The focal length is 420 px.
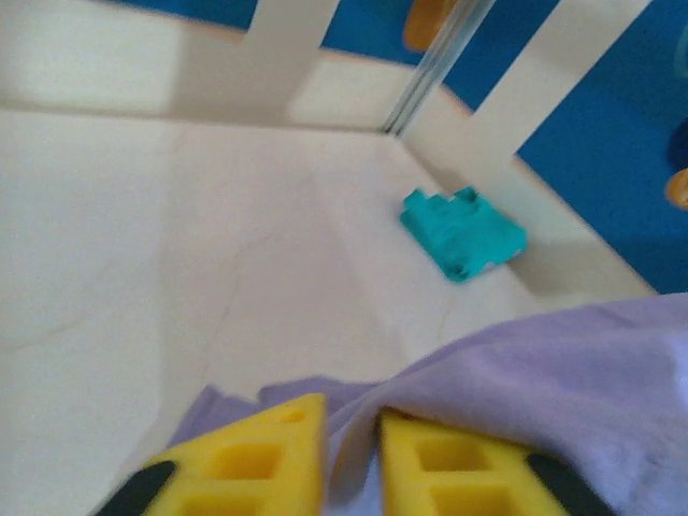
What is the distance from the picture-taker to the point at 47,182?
414 mm

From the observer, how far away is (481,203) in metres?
0.745

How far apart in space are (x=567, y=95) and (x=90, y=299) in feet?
2.345

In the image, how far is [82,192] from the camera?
424 millimetres

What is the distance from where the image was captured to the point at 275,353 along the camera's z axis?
40.8 centimetres

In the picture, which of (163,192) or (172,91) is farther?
(172,91)

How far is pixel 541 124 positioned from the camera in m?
0.704

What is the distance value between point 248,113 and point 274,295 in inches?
13.49

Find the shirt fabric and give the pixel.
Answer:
(559,366)

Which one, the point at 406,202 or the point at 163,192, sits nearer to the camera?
the point at 163,192

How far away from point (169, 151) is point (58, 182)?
5.41 inches

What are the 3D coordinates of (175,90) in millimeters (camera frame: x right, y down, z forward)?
(-225, -222, 560)

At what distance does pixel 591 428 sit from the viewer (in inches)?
2.64

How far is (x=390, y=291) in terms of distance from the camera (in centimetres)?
54.6

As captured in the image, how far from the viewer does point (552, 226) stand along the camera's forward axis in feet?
2.353

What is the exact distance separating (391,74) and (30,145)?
586mm

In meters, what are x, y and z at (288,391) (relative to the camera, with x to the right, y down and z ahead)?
(-0.051, 0.122, 0.382)

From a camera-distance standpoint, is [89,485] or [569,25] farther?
[569,25]
